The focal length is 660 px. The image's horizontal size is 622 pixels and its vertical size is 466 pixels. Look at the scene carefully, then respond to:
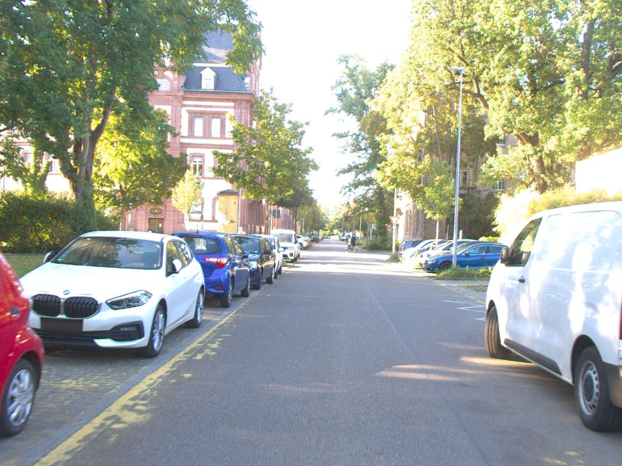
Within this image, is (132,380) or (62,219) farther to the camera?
(62,219)

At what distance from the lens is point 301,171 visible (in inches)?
1317

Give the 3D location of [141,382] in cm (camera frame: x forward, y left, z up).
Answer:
(685, 174, -147)

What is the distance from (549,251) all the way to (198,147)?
65.6m

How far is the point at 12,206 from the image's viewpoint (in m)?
29.8

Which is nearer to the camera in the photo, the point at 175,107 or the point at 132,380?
the point at 132,380

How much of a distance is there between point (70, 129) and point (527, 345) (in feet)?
34.1

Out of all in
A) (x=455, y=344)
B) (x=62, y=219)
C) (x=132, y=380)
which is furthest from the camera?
(x=62, y=219)

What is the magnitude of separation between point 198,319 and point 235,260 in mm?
3666

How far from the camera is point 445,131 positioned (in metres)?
65.2

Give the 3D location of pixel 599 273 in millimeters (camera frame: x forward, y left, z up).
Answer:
(5591, -2453, -327)

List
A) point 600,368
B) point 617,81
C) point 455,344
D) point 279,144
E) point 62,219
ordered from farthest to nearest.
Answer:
point 617,81 → point 279,144 → point 62,219 → point 455,344 → point 600,368

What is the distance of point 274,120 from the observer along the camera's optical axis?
101 feet

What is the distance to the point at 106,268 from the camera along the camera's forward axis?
28.1 ft

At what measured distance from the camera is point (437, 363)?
8216 millimetres

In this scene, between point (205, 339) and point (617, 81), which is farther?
point (617, 81)

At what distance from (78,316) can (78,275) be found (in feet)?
2.76

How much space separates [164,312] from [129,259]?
2720mm

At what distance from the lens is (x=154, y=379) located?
7032mm

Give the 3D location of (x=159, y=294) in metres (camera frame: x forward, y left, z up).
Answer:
(8.11, 1.84, -0.71)

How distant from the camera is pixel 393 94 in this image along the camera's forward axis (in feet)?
195

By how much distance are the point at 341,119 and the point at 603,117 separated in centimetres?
4137

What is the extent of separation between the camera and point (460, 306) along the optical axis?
15.6 metres
